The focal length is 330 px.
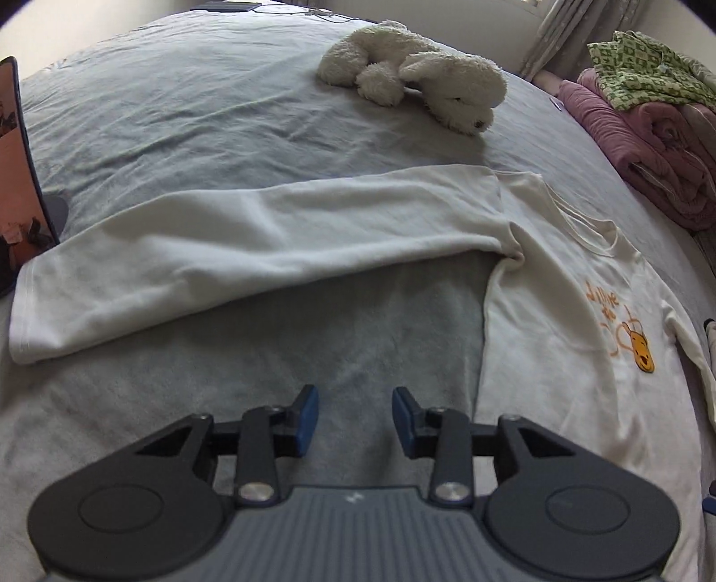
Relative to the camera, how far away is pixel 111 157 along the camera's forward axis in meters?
0.22

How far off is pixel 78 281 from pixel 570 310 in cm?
35.4

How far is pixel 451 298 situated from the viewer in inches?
8.55

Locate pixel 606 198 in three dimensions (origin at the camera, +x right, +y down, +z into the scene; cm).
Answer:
(46.4, -21.5, 45.7)

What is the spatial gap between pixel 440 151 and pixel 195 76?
0.35 m

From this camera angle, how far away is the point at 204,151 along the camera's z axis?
0.24 meters

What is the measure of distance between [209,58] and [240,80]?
6.35 inches

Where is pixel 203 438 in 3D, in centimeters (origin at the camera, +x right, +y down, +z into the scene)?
(-4.0, 3.3, 8.0)

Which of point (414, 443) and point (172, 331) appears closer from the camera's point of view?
point (414, 443)

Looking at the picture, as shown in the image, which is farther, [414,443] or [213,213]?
[213,213]

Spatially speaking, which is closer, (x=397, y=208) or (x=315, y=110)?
(x=397, y=208)

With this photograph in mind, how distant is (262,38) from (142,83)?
362 millimetres

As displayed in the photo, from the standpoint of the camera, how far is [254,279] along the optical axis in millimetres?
176

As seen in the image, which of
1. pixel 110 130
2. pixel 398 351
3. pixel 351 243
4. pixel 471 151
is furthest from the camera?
pixel 471 151

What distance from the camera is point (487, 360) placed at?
7.55 inches

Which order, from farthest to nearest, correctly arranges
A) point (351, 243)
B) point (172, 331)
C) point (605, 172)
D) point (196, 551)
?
point (605, 172) → point (351, 243) → point (172, 331) → point (196, 551)

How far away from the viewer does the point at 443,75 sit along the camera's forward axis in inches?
13.22

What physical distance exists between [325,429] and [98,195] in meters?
0.24

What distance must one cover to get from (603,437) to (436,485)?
213mm

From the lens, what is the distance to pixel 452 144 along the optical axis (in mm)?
360

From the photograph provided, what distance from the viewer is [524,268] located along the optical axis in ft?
0.82

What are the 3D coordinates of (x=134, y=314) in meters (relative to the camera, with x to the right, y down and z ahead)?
(-0.118, 0.000, 0.153)

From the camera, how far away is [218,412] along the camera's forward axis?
5.66 inches
